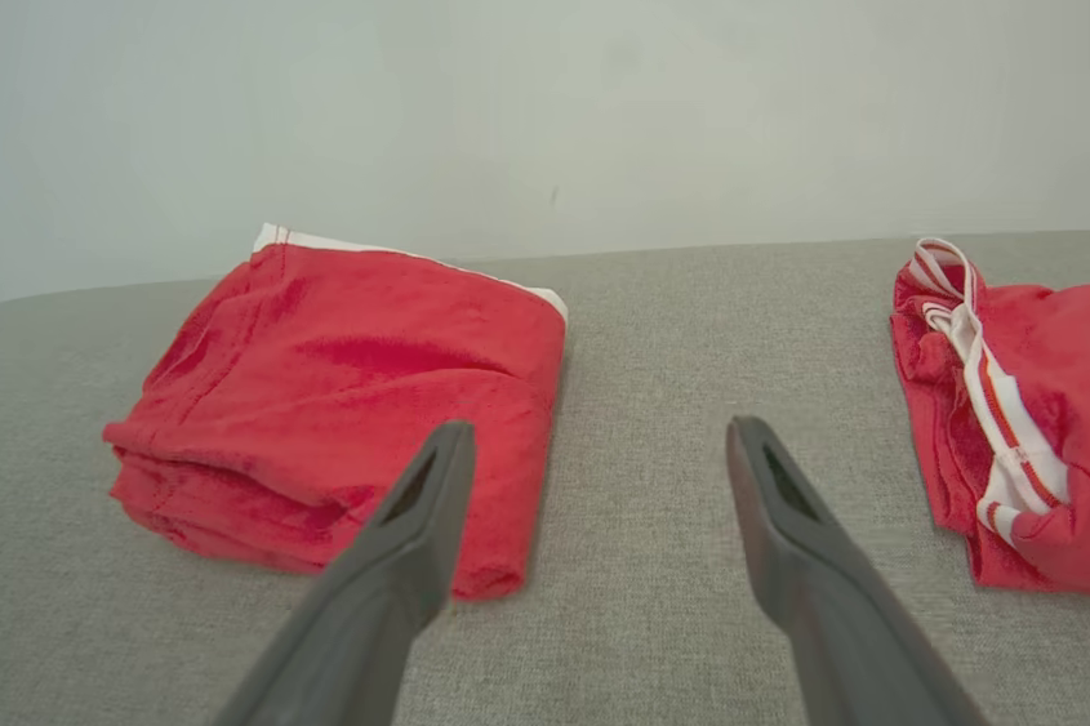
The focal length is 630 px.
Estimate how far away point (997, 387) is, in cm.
20.9
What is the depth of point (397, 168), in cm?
60.7
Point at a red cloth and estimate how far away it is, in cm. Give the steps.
Pixel: (343, 348)
Edge pixels: (146, 380), (547, 443)
Size in pixels = sqrt((547 - 146)^2 + (443 - 380)^2) = 406 px
Actual size: about 15.8 cm
Distance from the camera = focal length * actual size / size in pixels = 630 * 15.8 / 406 = 24.5 cm
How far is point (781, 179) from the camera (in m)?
0.579
